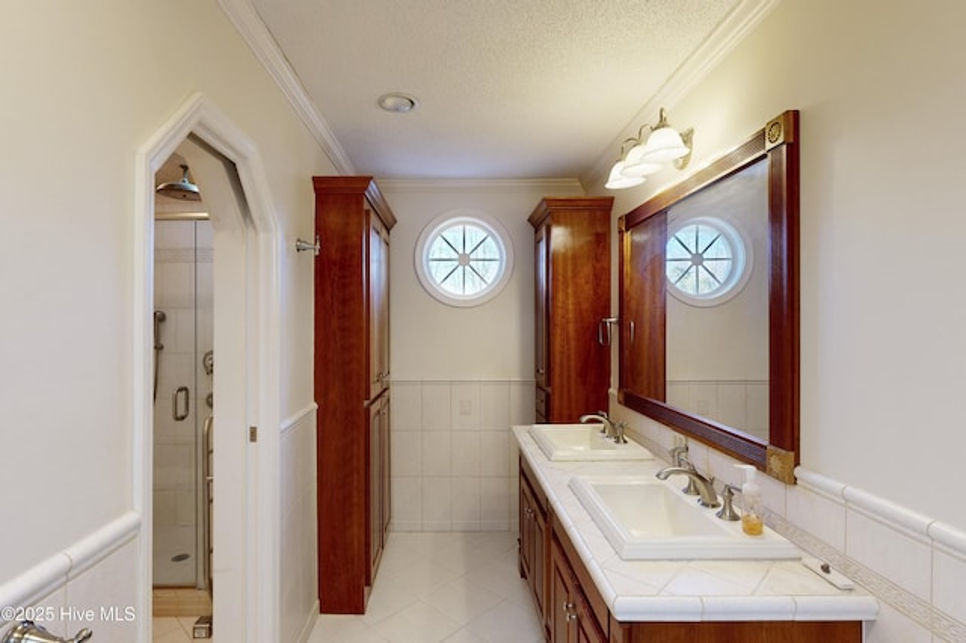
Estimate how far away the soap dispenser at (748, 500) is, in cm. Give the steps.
Endpoints: (746, 464), (753, 536)
Physical size ≈ 19.5 cm
Size in pixels = √((753 − 746)² + (536 − 464)²) = 72 px
Focal length ≈ 480 px
Depth = focal length × physical size / size in pixels = 480 × 19.5 / 72 = 130.0 cm
